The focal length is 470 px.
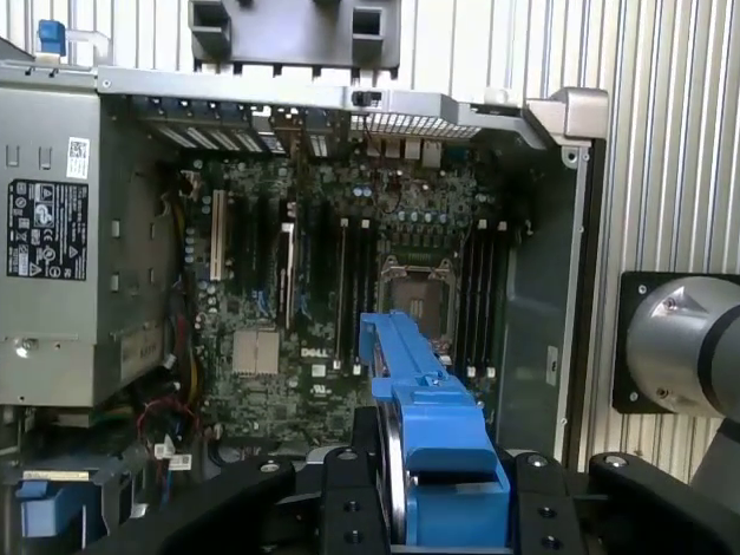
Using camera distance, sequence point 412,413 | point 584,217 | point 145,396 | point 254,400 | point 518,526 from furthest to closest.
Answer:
point 254,400 > point 145,396 > point 584,217 > point 412,413 > point 518,526

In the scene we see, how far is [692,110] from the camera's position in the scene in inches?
19.95

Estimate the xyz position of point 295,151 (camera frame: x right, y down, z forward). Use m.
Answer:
(-0.068, -0.114, 0.427)

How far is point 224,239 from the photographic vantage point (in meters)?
0.455

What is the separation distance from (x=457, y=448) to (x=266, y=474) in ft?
0.143

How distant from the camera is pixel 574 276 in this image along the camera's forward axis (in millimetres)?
342

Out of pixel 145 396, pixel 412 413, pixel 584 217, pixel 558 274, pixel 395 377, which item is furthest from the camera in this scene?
pixel 145 396

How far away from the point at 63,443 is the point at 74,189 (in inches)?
8.16

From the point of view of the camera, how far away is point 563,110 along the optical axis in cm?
32.3

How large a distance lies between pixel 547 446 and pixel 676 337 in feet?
0.692

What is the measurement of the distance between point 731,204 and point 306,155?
470mm

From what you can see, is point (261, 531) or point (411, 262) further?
point (411, 262)

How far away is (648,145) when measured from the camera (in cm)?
50.5

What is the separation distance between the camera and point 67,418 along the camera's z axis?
1.248 ft

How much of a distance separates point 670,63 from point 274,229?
0.462m

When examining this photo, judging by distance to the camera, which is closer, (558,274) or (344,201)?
(558,274)

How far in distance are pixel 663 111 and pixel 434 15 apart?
0.883 ft

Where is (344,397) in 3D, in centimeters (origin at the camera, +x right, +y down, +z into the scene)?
(-2.7, 12.4, 48.3)

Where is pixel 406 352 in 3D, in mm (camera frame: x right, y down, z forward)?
(13, 27, 165)

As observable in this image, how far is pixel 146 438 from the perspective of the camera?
413 mm

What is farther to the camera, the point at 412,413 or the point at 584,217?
the point at 584,217

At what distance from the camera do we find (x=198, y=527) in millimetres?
87

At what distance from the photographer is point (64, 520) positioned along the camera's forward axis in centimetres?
34.3
